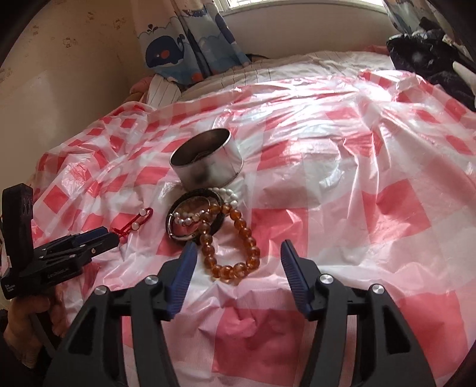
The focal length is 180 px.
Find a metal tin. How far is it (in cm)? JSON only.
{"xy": [208, 160], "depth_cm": 21.8}
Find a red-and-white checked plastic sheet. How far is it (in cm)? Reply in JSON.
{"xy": [359, 170], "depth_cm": 16.0}
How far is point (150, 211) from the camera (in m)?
0.234
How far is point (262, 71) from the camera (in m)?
0.651
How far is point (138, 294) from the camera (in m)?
0.063
